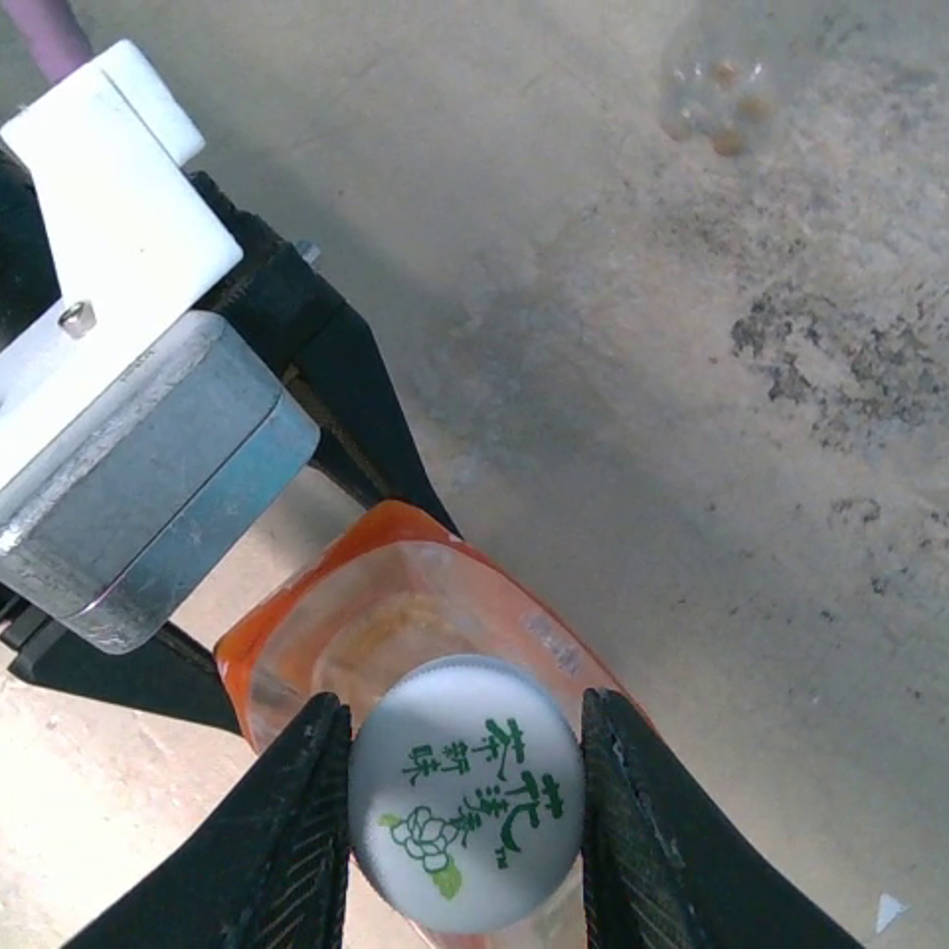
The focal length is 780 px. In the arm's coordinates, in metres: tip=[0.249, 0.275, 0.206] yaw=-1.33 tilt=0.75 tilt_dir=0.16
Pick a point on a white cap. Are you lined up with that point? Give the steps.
White cap: at (465, 795)
Where the gripper would land if it went straight down: (468, 734)
Gap right in the image ≈ -0.001 m
Gap up in the image ≈ -0.007 m
Image right, in the arm's axes = (cos(yaw), sin(yaw)) = (cos(-1.33), sin(-1.33)) = (0.238, -0.971)
Image up, in the arm's axes = (-sin(yaw), cos(yaw)) = (0.971, 0.238)
Move = gap right * image right + gap up * image up = -0.001 * (0.238, -0.971) + (-0.007) * (0.971, 0.238) = (-0.007, -0.001) m
Target = tip + move = (0.249, 0.275) + (-0.007, -0.001) = (0.242, 0.274) m
Distance to move = sqrt((-0.007)^2 + (-0.001)^2) = 0.007 m
Lined up (within 0.02 m)? 0.007 < 0.02, so yes
